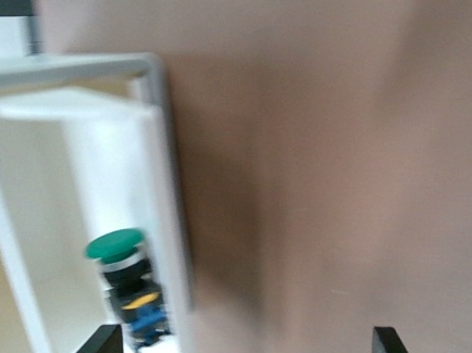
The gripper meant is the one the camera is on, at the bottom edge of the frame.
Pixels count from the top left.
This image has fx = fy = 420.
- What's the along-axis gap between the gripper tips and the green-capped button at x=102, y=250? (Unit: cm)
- 22.5 centimeters
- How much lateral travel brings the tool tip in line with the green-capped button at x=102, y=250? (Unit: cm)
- 14.9 centimeters left
